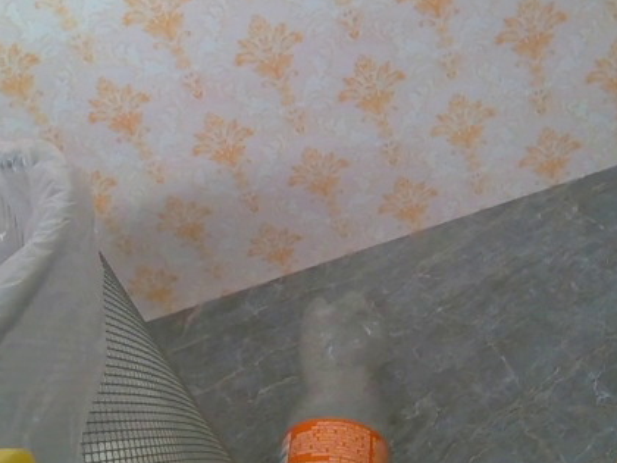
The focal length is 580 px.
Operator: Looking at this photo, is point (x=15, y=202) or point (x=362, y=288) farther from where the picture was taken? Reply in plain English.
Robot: In this photo, of point (x=15, y=202) and point (x=362, y=288), the more distant one is point (x=362, y=288).
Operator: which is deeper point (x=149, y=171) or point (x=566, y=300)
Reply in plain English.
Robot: Comparing point (x=566, y=300) and point (x=149, y=171), the more distant object is point (x=149, y=171).
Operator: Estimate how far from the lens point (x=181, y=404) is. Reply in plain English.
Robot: Point (x=181, y=404) is at a depth of 11.5 in.
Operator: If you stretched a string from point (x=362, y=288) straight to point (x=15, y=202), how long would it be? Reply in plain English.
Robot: The distance separating point (x=362, y=288) and point (x=15, y=202) is roughly 12.9 in.
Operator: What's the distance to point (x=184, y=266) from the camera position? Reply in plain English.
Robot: Point (x=184, y=266) has a depth from the camera of 24.0 in.
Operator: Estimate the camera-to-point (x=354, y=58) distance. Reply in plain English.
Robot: Point (x=354, y=58) is at a depth of 19.6 in.
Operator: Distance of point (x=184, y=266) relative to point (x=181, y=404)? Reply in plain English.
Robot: The segment joining point (x=181, y=404) and point (x=184, y=266) has a length of 12.8 in.
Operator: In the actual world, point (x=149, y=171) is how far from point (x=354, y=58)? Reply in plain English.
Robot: Point (x=149, y=171) and point (x=354, y=58) are 8.6 in apart.
